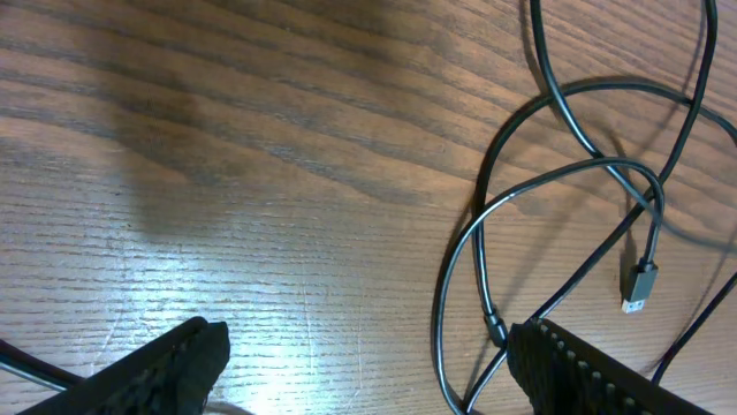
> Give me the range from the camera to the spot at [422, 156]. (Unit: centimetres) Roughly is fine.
17
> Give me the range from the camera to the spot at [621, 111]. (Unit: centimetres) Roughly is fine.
21
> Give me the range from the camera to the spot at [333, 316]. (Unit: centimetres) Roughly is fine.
17
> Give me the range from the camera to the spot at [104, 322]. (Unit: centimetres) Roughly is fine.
14
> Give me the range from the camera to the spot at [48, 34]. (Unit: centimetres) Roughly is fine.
12
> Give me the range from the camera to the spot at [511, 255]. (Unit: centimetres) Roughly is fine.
21
